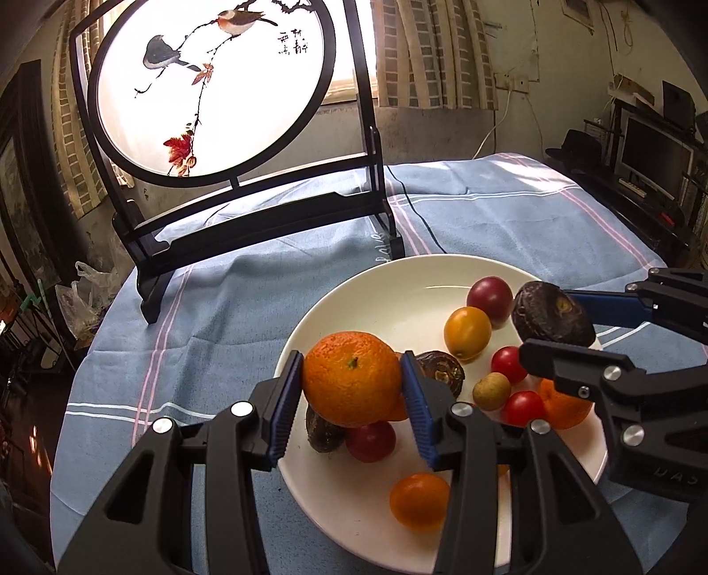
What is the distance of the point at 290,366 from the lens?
4.08 inches

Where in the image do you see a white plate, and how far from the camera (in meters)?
(398,282), 0.246 meters

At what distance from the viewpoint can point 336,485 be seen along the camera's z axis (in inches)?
5.36

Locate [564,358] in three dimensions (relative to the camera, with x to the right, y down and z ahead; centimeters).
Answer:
(8.4, 2.7, 8.0)

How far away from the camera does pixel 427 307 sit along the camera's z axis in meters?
0.237

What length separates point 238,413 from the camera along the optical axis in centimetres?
7.3

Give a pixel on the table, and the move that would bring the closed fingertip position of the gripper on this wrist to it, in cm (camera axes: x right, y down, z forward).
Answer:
(221, 310), offset (-14.1, -1.4, 14.4)

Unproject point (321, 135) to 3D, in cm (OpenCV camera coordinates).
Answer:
(-10.2, -55.9, 86.1)

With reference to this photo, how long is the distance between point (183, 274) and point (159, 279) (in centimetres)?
4.0

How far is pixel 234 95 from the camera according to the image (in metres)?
0.219

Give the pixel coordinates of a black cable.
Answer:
[422, 219]

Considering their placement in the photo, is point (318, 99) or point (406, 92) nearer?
point (318, 99)

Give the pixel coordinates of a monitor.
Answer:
[654, 155]

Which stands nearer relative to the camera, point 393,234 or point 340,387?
point 340,387

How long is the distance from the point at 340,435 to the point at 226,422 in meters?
0.089

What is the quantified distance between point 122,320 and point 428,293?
0.407 metres

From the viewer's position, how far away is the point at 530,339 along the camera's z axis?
0.097 m

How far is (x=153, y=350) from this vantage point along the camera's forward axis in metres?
0.250

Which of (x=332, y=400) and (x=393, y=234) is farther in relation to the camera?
(x=393, y=234)

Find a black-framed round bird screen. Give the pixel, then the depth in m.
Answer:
[212, 89], 0.205 m

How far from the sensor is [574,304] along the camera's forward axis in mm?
99

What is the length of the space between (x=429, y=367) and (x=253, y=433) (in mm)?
128
